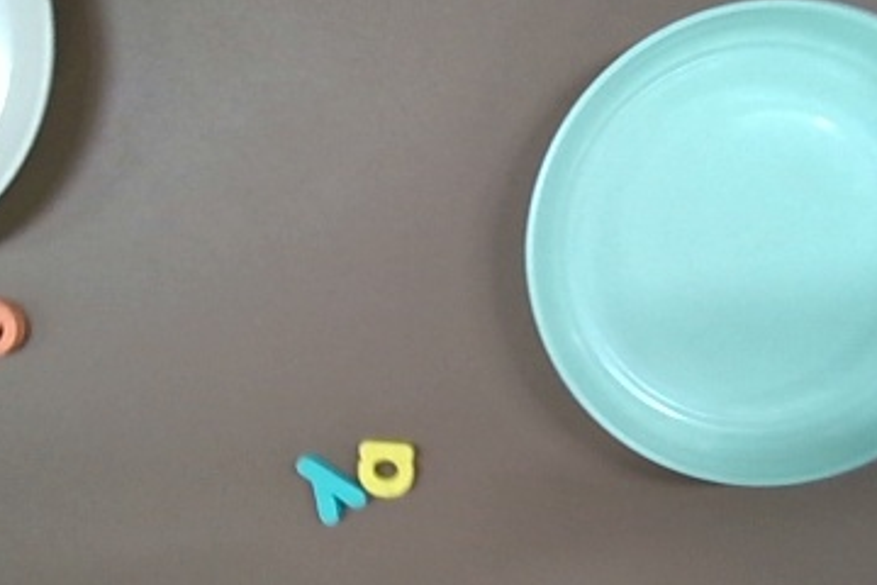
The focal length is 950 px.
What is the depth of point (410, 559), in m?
0.440
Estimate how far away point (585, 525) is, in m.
0.434
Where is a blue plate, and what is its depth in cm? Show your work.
Position in the image: (771, 240)
Endpoints: (772, 1), (772, 483)
Apparent size = 483 - 1 = 482 px
Physical size ≈ 19.8 cm
Distance = focal length * physical size / apparent size = 950 * 19.8 / 482 = 39.0 cm
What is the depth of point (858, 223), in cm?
40.1
